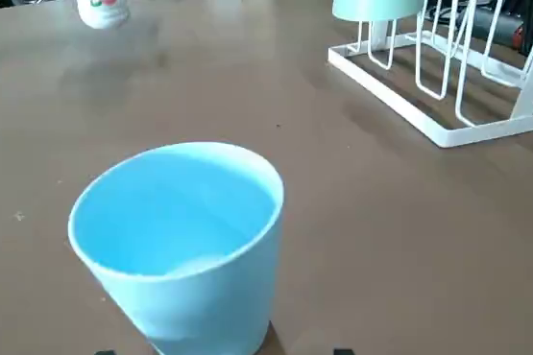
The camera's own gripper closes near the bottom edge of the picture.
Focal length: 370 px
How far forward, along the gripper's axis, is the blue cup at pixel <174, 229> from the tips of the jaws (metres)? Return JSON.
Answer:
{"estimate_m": 0.025}
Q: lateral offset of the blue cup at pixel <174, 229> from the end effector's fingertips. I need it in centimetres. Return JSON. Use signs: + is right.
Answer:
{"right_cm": -2.7}
